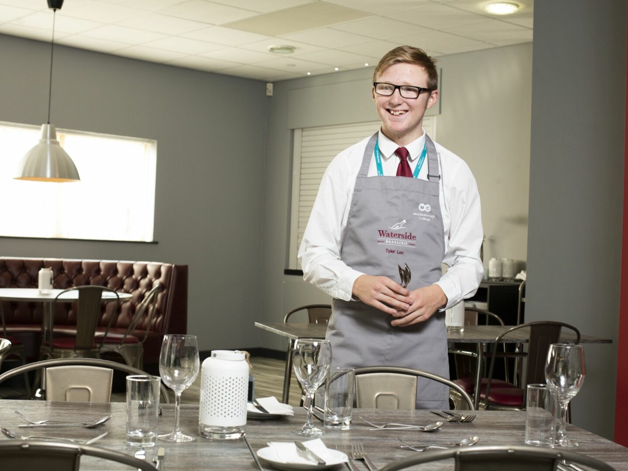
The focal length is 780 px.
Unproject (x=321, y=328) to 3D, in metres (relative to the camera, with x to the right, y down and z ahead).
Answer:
(0.04, 0.48, 4.04)

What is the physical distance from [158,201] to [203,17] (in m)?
2.30

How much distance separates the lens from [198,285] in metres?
8.21

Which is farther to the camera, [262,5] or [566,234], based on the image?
[262,5]

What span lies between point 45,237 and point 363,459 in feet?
20.7

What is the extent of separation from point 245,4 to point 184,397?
3024 millimetres

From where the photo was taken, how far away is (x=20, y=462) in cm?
111

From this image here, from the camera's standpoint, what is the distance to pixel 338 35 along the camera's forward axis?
6.57 meters

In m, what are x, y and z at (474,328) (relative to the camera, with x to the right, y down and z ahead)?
(0.88, 0.51, 4.28)

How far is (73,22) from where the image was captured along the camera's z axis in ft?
21.2

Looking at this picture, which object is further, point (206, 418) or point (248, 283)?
point (248, 283)

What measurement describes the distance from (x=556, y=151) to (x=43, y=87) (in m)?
4.79

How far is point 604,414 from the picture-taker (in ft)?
13.6

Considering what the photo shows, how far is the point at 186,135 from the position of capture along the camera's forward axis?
26.7 feet

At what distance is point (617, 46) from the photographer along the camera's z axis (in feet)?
13.8

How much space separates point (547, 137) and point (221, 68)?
445 centimetres

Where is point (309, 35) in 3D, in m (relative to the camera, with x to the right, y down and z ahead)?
(-0.04, -1.70, 6.61)

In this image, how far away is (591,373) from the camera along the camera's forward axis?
166 inches

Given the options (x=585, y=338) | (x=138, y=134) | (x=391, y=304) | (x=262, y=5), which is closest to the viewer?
(x=391, y=304)

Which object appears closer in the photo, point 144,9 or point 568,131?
point 568,131

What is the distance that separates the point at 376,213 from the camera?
7.11 ft

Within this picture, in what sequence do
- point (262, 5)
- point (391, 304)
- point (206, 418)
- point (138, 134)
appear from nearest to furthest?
1. point (206, 418)
2. point (391, 304)
3. point (262, 5)
4. point (138, 134)

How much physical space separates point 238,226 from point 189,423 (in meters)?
6.93
